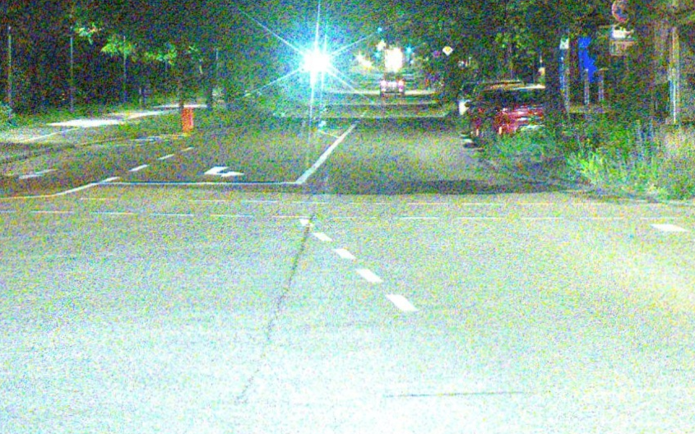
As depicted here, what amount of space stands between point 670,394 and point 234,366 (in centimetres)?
247

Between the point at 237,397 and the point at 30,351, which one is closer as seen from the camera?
the point at 237,397

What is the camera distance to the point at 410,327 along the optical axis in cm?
1763

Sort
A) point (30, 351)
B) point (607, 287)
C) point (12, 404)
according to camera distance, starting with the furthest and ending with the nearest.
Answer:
point (607, 287) → point (30, 351) → point (12, 404)

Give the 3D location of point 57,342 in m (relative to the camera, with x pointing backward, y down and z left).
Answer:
(-16.34, 0.72, 1.68)

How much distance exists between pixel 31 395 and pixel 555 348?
12.8 feet

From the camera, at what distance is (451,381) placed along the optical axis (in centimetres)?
1433

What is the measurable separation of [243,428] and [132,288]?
28.3 ft

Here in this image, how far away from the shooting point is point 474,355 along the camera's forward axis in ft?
52.1

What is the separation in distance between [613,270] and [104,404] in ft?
36.1

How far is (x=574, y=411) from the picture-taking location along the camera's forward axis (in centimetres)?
1309

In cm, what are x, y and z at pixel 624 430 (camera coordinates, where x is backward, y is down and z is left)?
(-1251, 94, -122)

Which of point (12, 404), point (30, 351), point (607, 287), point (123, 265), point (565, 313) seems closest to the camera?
point (12, 404)

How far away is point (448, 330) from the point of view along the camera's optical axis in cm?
1737

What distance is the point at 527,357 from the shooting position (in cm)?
1570

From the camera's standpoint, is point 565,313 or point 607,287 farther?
point 607,287

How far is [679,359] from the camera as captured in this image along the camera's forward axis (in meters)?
15.7

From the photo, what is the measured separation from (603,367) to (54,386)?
308 cm

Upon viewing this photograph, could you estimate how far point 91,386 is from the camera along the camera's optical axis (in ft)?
46.1

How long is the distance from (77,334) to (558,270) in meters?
7.46

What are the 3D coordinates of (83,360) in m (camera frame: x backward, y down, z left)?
(-15.31, 0.78, 1.43)

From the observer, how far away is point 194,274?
73.8ft
